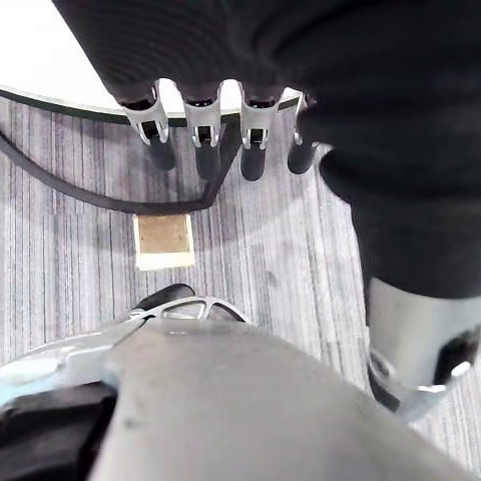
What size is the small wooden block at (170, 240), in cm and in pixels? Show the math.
True size ≈ 10.1 cm
Opposite edges: (136, 243), (192, 239)
Apparent size = √((192 − 136)² + (243 − 239)²) = 56 px
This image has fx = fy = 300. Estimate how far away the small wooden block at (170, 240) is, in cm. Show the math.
Distance = focal length × true size ÷ apparent size = 300 × 10.1 ÷ 56 = 54.1 cm
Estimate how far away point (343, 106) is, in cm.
6.1
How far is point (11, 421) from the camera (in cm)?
6.4
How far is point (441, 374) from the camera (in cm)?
7.7
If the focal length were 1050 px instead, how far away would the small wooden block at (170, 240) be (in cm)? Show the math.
Distance = focal length × true size ÷ apparent size = 1050 × 10.1 ÷ 56 = 189.4 cm
